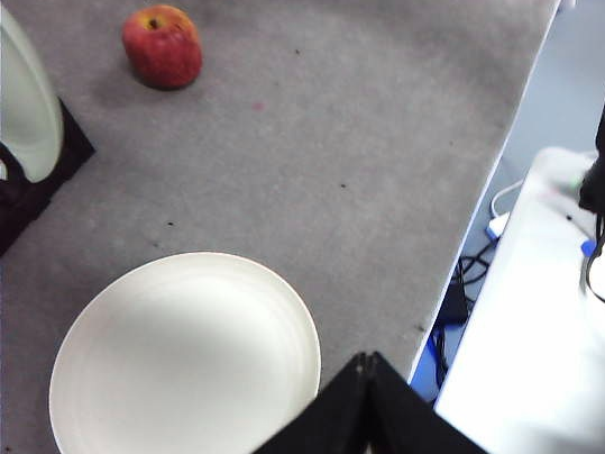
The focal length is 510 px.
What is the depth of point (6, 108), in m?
0.420
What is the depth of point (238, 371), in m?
0.406
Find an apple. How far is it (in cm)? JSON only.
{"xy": [161, 39], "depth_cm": 47.4}
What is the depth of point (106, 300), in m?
0.410
